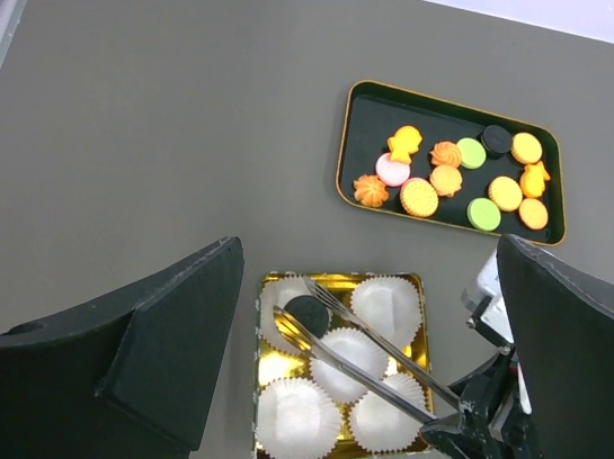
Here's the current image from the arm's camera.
After a pan to centre the orange cookie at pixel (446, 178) that goes twice as far as needed, on which side of centre does the orange cookie end up, right or left? -> Left
To slide the orange cookie away from the centre of the photo, which side of it should I push, right or left? -> Left
